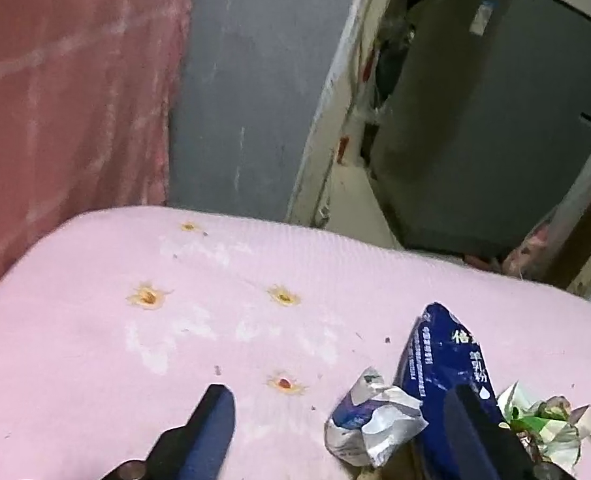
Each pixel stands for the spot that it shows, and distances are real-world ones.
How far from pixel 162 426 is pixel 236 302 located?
0.235 ft

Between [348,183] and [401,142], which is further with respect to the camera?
[348,183]

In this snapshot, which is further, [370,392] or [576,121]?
[576,121]

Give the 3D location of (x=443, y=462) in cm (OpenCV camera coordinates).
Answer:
(5.1, 7.7, 11.7)

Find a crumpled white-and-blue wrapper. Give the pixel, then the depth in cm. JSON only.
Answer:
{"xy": [373, 426], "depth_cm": 12.6}

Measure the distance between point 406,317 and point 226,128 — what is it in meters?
0.45

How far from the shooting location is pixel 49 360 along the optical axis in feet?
0.46

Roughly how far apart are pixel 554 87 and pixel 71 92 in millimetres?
1074

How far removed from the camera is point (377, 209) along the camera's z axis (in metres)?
1.34

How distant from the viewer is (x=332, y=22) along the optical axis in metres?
0.49

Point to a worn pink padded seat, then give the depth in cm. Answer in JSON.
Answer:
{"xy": [85, 371], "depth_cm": 14.2}

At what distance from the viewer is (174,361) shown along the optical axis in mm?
156

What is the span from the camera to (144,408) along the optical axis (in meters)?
0.14

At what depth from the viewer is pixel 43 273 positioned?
17.9 centimetres

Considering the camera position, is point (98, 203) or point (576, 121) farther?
point (576, 121)

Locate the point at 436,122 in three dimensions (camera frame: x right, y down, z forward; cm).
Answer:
(38.0, -33.4, 102.8)

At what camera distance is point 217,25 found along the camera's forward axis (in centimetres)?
48.0

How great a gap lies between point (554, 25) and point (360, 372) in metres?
1.02

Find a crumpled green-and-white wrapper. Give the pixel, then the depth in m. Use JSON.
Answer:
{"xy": [546, 416], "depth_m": 0.135}

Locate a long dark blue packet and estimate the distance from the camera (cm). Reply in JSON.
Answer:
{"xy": [438, 365], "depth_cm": 17.2}

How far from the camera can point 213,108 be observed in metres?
0.55
